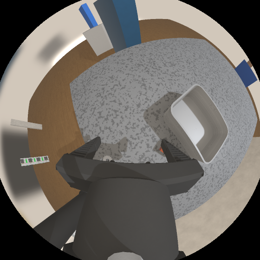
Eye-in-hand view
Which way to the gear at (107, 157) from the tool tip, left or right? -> left
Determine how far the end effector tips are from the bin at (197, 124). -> 22.4 centimetres
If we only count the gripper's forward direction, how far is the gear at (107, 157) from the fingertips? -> 6.2 centimetres
